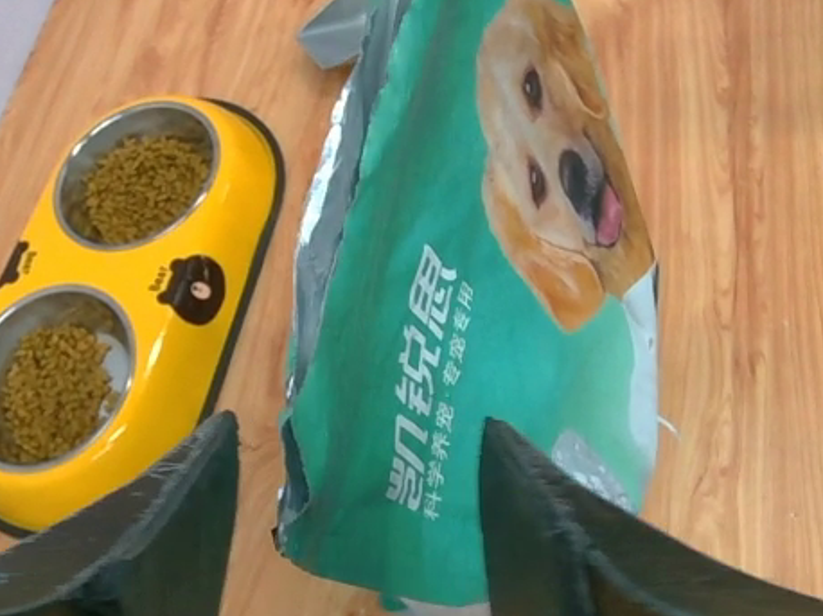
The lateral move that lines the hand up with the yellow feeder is 0.148 m left.
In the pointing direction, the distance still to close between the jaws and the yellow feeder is 0.288 m.
